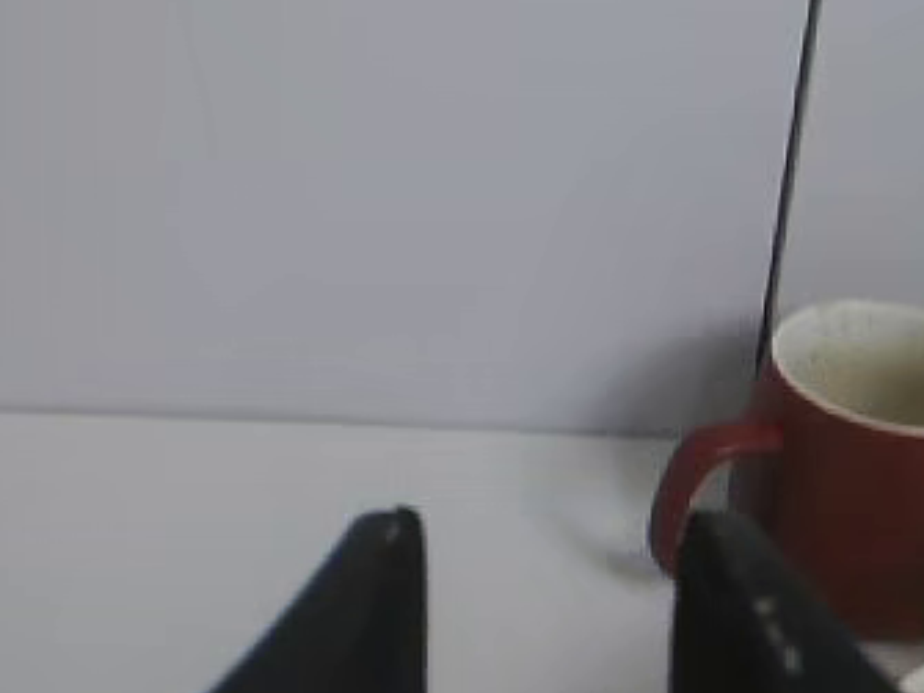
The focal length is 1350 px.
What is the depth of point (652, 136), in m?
0.481
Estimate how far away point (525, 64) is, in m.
0.469
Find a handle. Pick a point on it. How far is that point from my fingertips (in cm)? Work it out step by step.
Where the fingertips would meet: pixel (544, 604), depth ≈ 12.0 cm
Handle: pixel (712, 445), depth ≈ 41.8 cm
Ahead = object depth - fingertip depth = 41.8 - 12.0 = 29.8 cm
Right of the fingertips ≈ 5.8 cm
Down from the fingertips ≈ 3.0 cm
Distance = √(ahead² + right² + down²) = √(29.8² + 5.8² + 3.0²) = 30.5 cm
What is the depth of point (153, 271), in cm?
50.1
